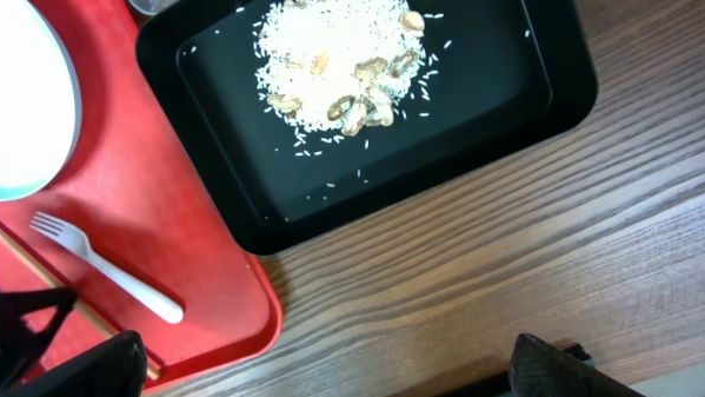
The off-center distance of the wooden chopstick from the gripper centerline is 24.1 cm left.
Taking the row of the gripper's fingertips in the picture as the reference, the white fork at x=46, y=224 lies above it.
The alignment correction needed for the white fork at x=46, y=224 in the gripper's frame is 26.2 cm left and 8.6 cm down.
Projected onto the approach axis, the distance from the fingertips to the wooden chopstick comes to 22.6 cm.
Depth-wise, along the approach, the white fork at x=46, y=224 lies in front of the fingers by 24.0 cm.
